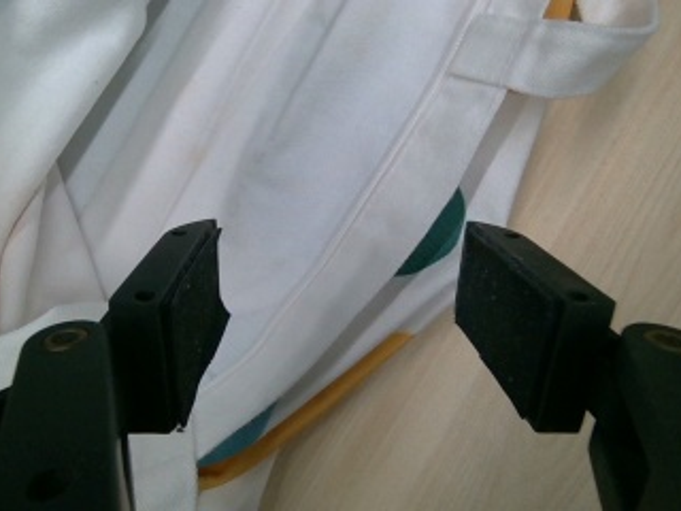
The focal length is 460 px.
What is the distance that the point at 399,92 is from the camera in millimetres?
184

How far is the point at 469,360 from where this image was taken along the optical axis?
193 mm

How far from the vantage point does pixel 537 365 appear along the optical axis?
0.08 m

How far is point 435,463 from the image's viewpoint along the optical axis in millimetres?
189

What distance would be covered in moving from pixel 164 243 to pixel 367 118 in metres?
0.12

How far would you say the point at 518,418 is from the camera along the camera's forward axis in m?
0.19

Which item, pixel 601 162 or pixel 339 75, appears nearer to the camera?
pixel 339 75

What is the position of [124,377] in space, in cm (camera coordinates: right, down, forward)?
(-3.6, 2.0, 7.5)

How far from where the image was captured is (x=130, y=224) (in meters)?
0.20

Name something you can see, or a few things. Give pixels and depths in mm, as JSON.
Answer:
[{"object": "white bag", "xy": [286, 192], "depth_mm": 182}]

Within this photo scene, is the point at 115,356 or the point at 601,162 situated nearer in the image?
the point at 115,356

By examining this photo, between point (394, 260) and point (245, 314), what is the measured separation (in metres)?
0.07

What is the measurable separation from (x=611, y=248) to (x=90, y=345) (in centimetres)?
20.1

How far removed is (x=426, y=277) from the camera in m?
0.17

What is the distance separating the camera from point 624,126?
20.6 centimetres

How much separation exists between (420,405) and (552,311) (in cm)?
12.6

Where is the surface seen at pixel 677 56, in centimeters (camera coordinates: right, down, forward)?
(14.6, -8.7, 20.9)

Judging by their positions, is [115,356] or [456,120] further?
[456,120]
